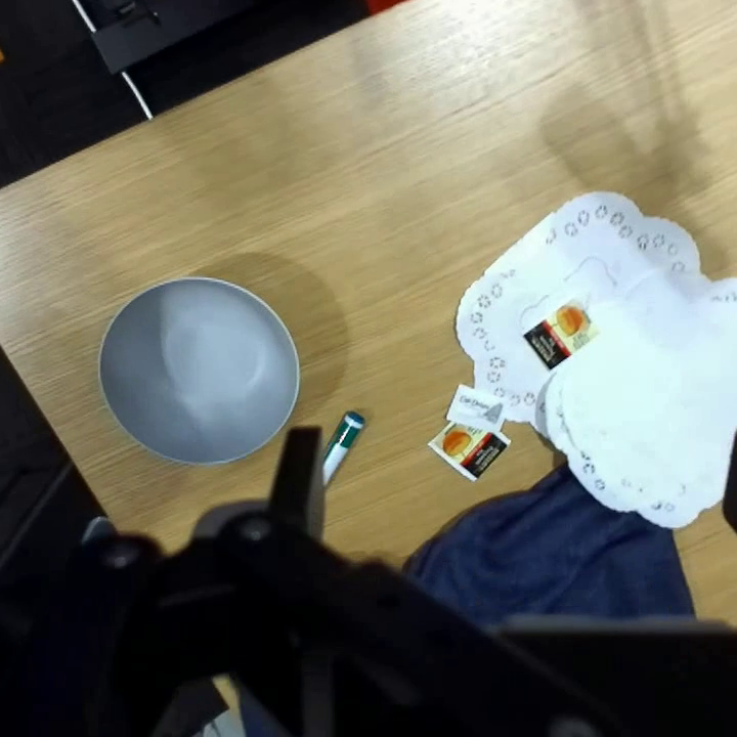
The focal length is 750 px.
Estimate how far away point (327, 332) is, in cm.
71.3
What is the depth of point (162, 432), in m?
0.677
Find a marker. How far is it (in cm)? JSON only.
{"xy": [351, 423], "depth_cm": 72.2}
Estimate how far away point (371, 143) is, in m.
0.669
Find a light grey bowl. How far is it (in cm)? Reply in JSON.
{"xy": [197, 354], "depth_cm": 69.9}
